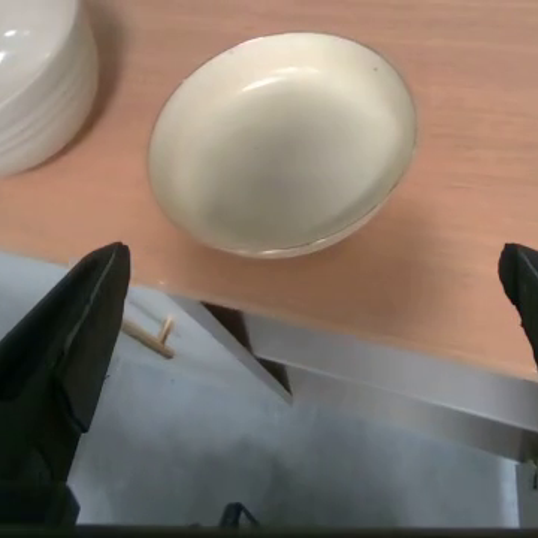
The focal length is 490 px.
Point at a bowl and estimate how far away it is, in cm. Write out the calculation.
Position in the image: (286, 133)
Edges: (150, 145), (414, 145)
Apparent size = 414 - 150 = 264 px
True size ≈ 16.4 cm
Distance from the camera = focal length × true size / apparent size = 490 × 16.4 / 264 = 30.4 cm
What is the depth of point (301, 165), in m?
0.31
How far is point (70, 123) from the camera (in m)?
0.32
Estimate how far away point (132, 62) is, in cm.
39.0
